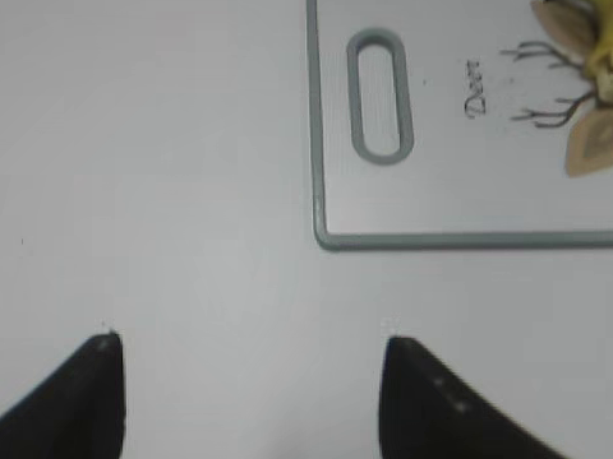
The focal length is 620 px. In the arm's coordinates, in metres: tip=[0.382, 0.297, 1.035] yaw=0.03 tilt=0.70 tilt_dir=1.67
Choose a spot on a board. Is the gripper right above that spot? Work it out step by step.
Board: at (443, 174)
Going straight down, the gripper lands at: (272, 420)
Error right in the image: about 0.114 m
Error up in the image: about 0.157 m
Image right, in the arm's axes = (cos(yaw), sin(yaw)) = (cos(0.03), sin(0.03)) = (1.000, 0.030)
Image up, in the arm's axes = (-sin(yaw), cos(yaw)) = (-0.030, 1.000)
Move = error right * image right + error up * image up = 0.114 * (1.000, 0.030) + 0.157 * (-0.030, 1.000) = (0.109, 0.160) m
Target = tip + move = (0.382, 0.297) + (0.109, 0.160) = (0.491, 0.457) m
Length of the move = sqrt(0.109^2 + 0.160^2) = 0.194 m
Lined up (within 0.02 m)? 0.194 >= 0.02, so no
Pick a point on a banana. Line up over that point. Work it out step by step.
Banana: at (608, 40)
Going straight down, the gripper lands at: (272, 420)
Error right in the image: about 0.224 m
Error up in the image: about 0.243 m
Image right, in the arm's axes = (cos(yaw), sin(yaw)) = (cos(0.03), sin(0.03)) = (1.000, 0.030)
Image up, in the arm's axes = (-sin(yaw), cos(yaw)) = (-0.030, 1.000)
Move = error right * image right + error up * image up = 0.224 * (1.000, 0.030) + 0.243 * (-0.030, 1.000) = (0.217, 0.250) m
Target = tip + move = (0.382, 0.297) + (0.217, 0.250) = (0.599, 0.547) m
Length of the move = sqrt(0.217^2 + 0.250^2) = 0.331 m
Lined up before the move (within 0.02 m)? 0.331 >= 0.02, so no
